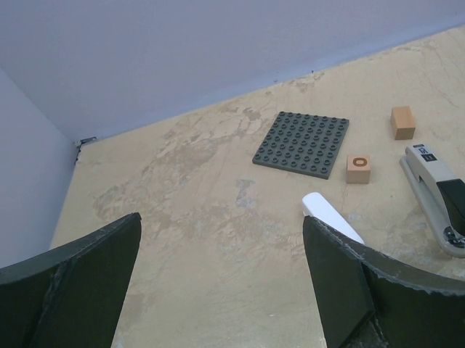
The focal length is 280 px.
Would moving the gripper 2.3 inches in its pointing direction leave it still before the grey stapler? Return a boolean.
True
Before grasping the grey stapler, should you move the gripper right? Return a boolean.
True
